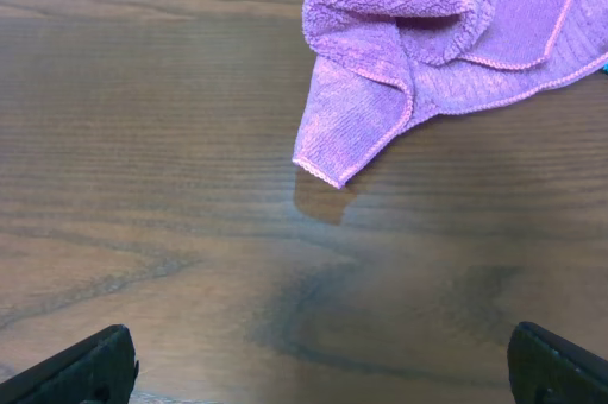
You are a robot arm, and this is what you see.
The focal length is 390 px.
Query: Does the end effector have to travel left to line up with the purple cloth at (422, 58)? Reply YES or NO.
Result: NO
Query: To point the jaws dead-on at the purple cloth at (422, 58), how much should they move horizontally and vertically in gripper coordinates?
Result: It's 6.5 centimeters right and 5.9 centimeters up in the gripper's frame.
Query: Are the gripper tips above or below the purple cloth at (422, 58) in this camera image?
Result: The gripper tips appear below the purple cloth at (422, 58) in the camera image.
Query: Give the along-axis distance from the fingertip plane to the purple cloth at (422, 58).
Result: 18.3 centimeters from the fingertips.
